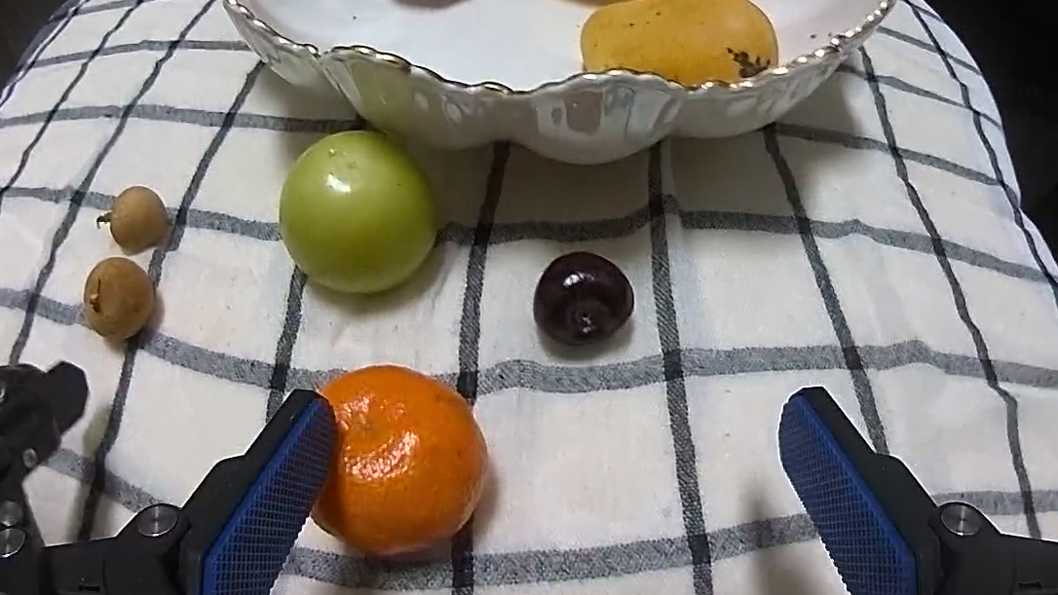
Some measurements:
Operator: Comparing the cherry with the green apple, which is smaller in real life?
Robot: The cherry.
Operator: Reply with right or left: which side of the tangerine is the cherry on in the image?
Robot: Right.
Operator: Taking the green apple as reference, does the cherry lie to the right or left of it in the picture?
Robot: Right.
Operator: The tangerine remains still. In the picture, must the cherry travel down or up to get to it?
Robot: Down.
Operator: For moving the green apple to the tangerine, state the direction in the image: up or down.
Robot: Down.
